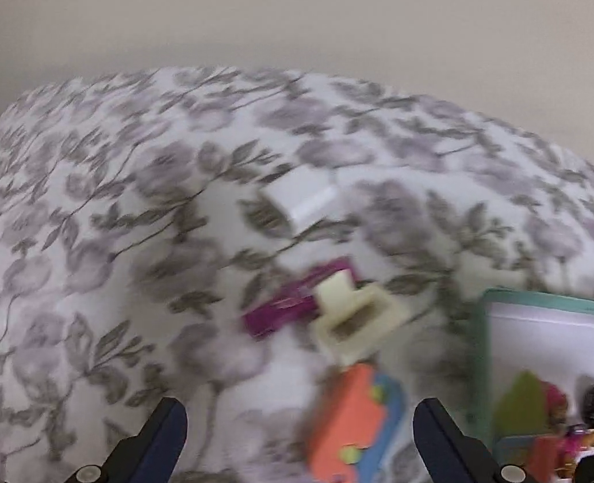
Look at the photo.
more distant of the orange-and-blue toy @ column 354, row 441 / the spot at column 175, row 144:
the spot at column 175, row 144
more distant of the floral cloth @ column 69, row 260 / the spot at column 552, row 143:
the spot at column 552, row 143
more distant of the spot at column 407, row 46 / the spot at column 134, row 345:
the spot at column 407, row 46
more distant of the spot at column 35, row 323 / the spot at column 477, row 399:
the spot at column 35, row 323
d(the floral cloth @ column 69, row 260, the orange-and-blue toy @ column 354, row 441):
27 cm
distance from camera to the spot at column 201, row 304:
23 cm
